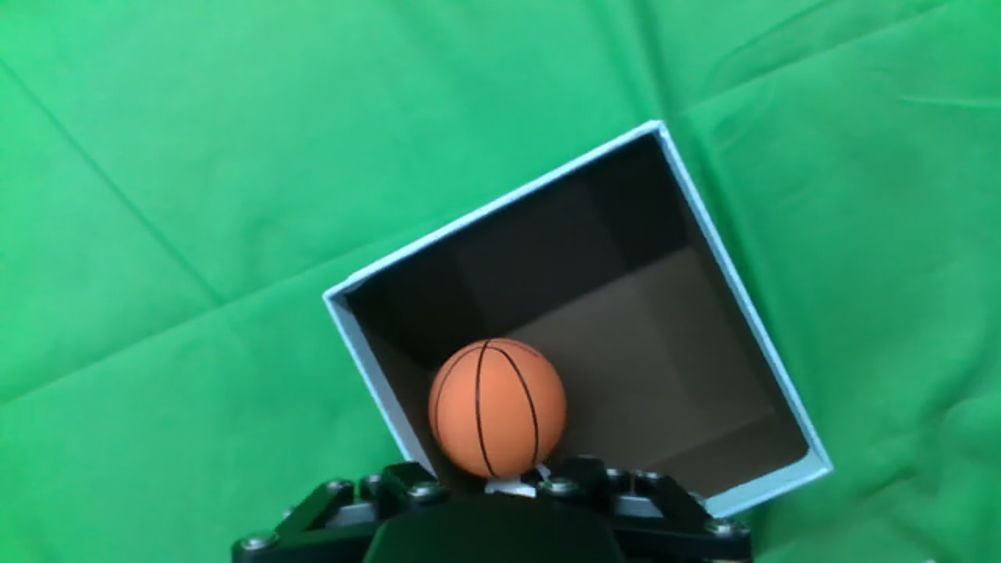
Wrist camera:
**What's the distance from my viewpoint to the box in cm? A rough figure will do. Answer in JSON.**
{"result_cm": 34}

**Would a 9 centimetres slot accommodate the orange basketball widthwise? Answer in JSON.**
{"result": true}

